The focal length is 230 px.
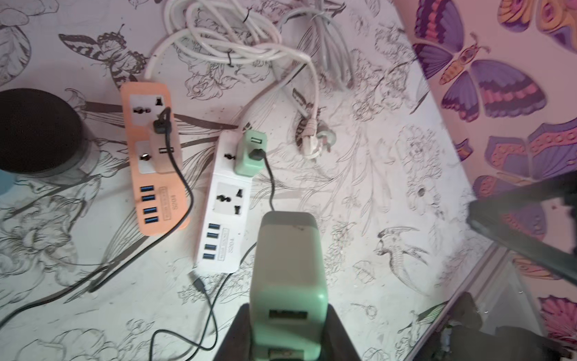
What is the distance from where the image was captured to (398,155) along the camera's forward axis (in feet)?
1.54

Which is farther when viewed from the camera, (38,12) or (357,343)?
(357,343)

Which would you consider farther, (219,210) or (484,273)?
(484,273)

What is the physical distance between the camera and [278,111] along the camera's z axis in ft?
1.20

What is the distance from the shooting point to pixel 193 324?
0.27 meters

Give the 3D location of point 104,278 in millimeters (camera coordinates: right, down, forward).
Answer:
(-192, 96, 240)

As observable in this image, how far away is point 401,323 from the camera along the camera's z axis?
39.8 cm

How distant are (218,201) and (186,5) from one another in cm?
25.7

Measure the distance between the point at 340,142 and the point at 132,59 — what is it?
317 mm

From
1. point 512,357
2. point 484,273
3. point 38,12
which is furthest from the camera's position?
point 484,273

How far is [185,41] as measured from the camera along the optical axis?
32.2 cm

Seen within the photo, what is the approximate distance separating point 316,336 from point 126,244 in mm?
258

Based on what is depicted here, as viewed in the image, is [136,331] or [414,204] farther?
[414,204]

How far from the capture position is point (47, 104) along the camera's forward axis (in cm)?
19.9

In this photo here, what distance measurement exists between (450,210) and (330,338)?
0.56 meters

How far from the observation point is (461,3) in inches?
19.18

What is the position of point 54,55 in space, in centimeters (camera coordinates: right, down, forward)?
(-25.6, -12.8, 25.6)

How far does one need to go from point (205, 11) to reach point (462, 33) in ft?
1.71

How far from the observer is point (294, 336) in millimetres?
73

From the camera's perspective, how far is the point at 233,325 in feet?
0.24

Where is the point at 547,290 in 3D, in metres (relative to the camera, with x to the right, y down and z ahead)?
(0.609, 0.243, 0.546)

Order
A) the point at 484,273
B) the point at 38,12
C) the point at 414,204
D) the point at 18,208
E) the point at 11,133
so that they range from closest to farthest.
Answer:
the point at 11,133, the point at 18,208, the point at 38,12, the point at 414,204, the point at 484,273

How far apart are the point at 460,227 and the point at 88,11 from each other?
72.1cm
